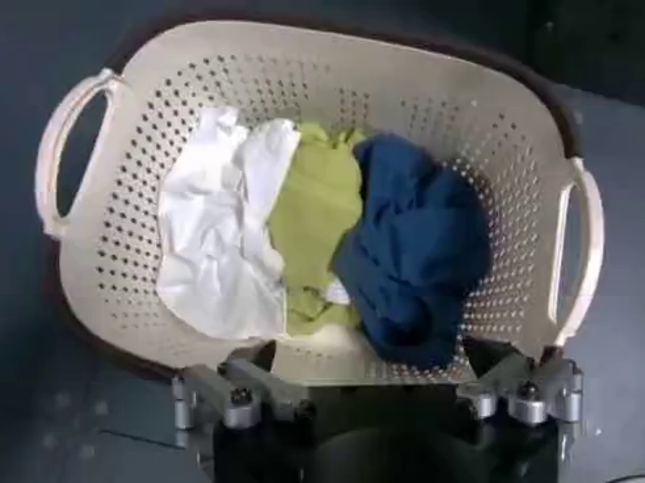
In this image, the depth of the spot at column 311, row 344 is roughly 468 mm.
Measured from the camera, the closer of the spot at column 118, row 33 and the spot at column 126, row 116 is the spot at column 126, row 116.
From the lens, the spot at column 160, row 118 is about 434 mm away.
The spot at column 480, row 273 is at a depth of 426 mm.
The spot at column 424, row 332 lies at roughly 430 mm from the camera.
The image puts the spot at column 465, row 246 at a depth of 427 mm.
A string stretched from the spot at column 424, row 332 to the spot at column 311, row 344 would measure 122 mm.
